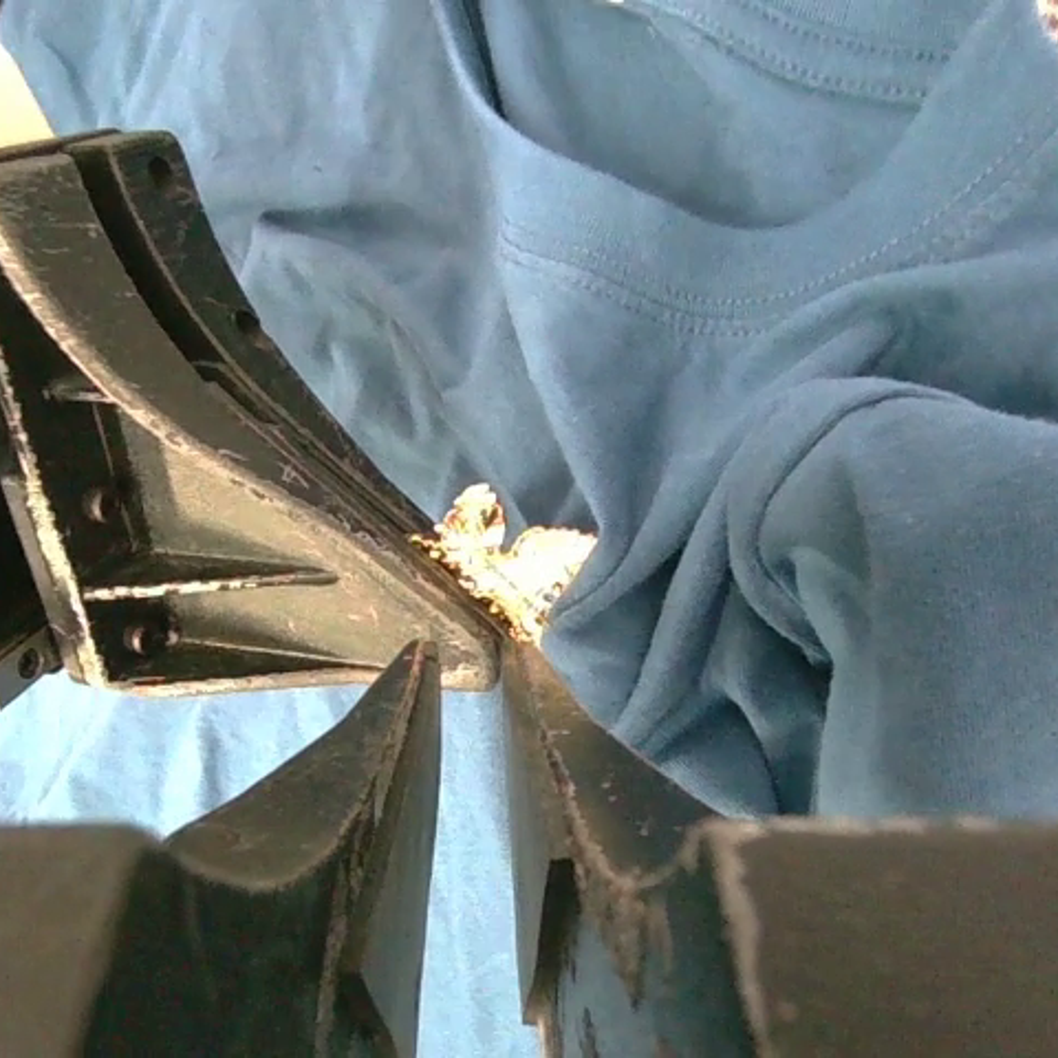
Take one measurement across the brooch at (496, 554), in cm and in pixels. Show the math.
Real size ≈ 2.7 cm
Endpoints: (439, 522), (562, 591)
Apparent size = √((562 − 439)² + (591 − 522)²) = 141 px
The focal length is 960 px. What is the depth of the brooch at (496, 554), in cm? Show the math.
Depth = focal length × real size ÷ apparent size = 960 × 2.7 ÷ 141 = 18.4 cm
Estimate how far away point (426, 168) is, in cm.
25.6
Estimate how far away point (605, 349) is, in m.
0.181
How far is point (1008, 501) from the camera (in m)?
0.117
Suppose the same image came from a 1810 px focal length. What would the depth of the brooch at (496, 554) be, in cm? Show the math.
Depth = focal length × real size ÷ apparent size = 1810 × 2.7 ÷ 141 = 34.7 cm
